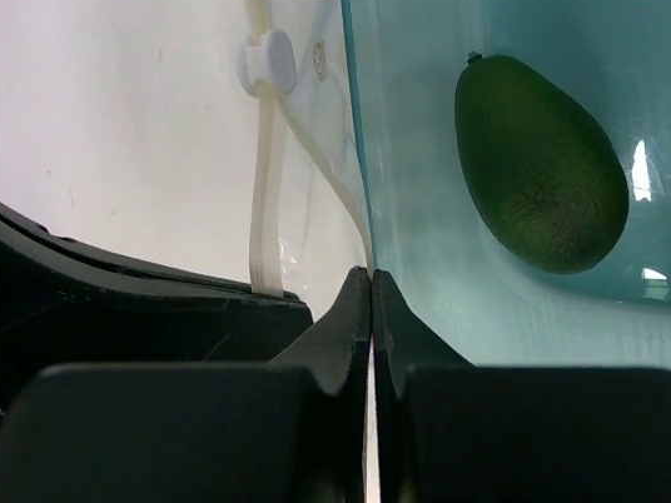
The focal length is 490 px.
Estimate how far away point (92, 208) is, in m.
0.382
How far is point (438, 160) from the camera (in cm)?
25.9
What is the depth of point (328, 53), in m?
0.269
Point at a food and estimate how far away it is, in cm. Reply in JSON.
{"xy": [542, 172], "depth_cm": 18.4}
